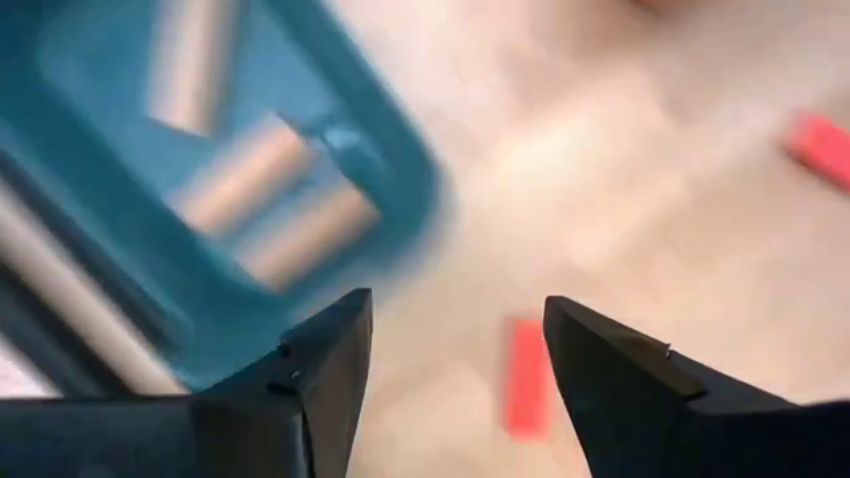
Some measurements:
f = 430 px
**Left or right: which way must the jaws travel to line up with the red block?**
For the red block, it's right.

**Tell me the along-axis distance from the gripper's tips to the red block. Use mm. Roughly is fine.**
141 mm in the pointing direction.

**Along the gripper frame's vertical axis, how far is the red block from where the gripper points? Use mm. Roughly is fine.**
It's 124 mm down.

